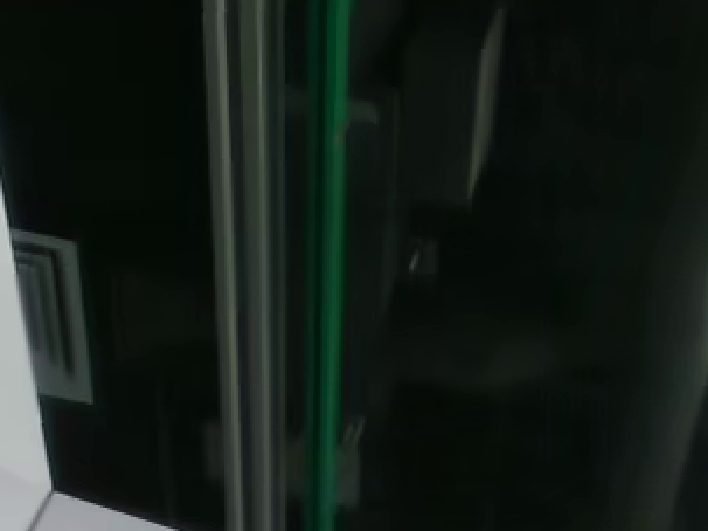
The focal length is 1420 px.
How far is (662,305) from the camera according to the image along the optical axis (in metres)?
3.332

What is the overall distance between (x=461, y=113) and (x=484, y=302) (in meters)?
0.622

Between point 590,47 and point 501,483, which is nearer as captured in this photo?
point 590,47

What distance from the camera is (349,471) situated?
415.9 centimetres

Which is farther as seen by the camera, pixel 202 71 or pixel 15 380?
pixel 202 71

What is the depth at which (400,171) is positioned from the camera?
3.241 metres

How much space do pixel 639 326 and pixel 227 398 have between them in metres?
1.009

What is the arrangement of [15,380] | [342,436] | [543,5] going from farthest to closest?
[342,436], [543,5], [15,380]

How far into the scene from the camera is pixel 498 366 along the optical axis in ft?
12.070

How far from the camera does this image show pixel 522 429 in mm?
3836

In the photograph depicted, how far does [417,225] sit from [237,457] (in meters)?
0.796

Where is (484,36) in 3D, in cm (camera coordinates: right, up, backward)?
(26.5, 46.6, -289.3)

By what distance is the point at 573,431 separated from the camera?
378.5 centimetres

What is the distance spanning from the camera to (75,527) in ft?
3.616

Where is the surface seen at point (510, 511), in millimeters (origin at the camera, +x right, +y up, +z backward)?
(455, -715, -4130)

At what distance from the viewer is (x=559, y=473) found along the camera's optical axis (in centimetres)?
393.5

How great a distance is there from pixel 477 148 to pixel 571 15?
0.432m

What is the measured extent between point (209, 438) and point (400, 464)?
22.33 inches

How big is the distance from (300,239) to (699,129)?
0.913 meters

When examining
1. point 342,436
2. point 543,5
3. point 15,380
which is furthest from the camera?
point 342,436

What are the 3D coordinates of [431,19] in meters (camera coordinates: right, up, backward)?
(0.156, 0.498, -2.891)

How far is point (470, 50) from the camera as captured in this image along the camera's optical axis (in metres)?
2.927

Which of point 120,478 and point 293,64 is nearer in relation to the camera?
point 293,64
